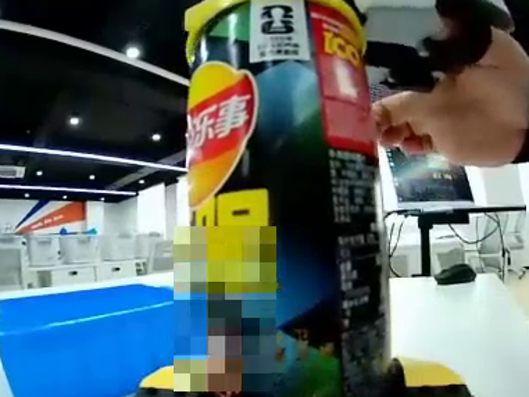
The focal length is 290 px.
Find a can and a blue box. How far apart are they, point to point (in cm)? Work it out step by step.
Can: at (282, 135), depth ≈ 6.9 cm
Blue box: at (78, 350), depth ≈ 15.4 cm
Gap across the image ≈ 19.9 cm
Depth gap = 15.4 - 6.9 = 8.5 cm
Straight-line distance = sqrt(gap across the image^2 + depth gap^2) = sqrt(19.9^2 + 8.5^2) = 21.6 cm
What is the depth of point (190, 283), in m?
0.074
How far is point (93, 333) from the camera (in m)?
0.168
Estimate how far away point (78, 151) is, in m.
3.933
